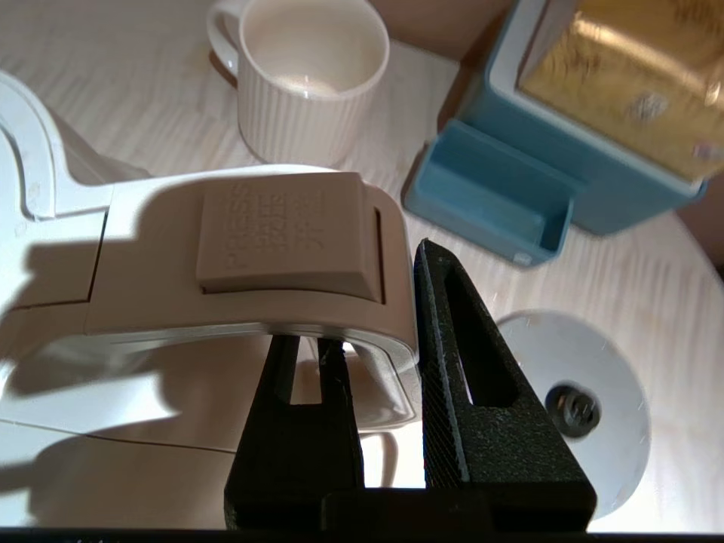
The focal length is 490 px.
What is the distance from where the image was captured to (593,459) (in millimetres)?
323

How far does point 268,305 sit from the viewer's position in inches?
3.22

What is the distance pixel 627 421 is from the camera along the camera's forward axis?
1.133ft

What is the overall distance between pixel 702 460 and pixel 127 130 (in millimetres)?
474

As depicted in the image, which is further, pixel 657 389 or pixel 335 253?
pixel 657 389

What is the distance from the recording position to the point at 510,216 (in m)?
0.379

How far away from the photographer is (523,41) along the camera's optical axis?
0.333 metres

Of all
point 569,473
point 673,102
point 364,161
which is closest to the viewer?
point 569,473

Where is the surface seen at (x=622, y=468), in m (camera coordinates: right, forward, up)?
(0.177, 0.335, -0.134)

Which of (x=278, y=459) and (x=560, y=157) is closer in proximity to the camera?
(x=278, y=459)

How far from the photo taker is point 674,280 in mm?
409

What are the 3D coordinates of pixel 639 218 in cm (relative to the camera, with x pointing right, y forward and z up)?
(20.1, 36.0, 3.9)

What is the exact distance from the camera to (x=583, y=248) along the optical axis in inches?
15.66

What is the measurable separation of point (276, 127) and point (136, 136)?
0.102 metres

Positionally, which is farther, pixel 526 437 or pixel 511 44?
pixel 511 44

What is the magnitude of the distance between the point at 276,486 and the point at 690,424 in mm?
407

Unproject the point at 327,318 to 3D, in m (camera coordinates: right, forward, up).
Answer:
(-0.006, 0.083, -0.008)

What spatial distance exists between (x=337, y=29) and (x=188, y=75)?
0.115 meters

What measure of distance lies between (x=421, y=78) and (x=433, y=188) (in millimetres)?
108

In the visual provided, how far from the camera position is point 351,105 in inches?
11.27

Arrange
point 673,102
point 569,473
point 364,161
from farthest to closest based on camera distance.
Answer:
point 364,161 → point 673,102 → point 569,473

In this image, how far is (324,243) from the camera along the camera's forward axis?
80mm
